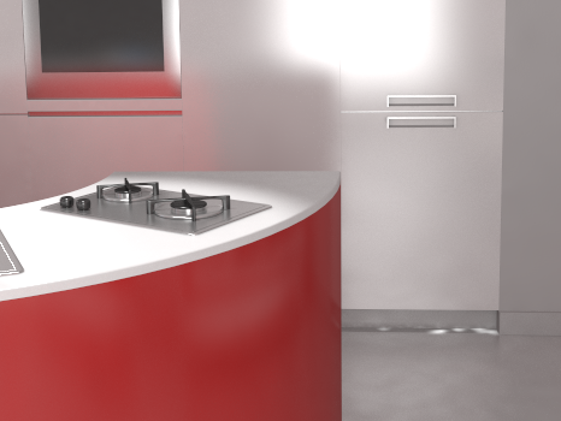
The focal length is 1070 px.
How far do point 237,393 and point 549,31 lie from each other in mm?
2217

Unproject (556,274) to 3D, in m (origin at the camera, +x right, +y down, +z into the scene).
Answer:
(1.04, 0.24, 4.10)

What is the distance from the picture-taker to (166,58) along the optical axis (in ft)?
13.1

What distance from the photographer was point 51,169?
4105 millimetres

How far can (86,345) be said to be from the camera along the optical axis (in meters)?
1.96

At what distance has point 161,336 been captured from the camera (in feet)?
6.77

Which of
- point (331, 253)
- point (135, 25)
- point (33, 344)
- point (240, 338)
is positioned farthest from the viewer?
point (135, 25)

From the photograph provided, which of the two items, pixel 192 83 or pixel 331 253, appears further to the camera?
pixel 192 83

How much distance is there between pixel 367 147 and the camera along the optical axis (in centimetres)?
403

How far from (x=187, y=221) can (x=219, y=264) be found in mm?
185

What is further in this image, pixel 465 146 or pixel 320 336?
pixel 465 146

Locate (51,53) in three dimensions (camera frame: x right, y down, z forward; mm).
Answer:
(-872, -596, 4000)

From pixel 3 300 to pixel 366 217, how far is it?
2376mm

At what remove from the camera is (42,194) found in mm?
4131

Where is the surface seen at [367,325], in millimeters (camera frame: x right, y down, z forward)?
(341, 448, 4244)

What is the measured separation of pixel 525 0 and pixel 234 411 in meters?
2.24

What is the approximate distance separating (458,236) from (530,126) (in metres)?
0.49

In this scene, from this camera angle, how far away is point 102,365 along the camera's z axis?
6.52 feet

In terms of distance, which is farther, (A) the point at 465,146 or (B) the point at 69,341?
(A) the point at 465,146

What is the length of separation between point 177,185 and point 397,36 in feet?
5.06

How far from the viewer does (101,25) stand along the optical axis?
3.97 m

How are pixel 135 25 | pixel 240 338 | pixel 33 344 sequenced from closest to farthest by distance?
1. pixel 33 344
2. pixel 240 338
3. pixel 135 25

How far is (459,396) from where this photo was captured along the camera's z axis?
3.60 m
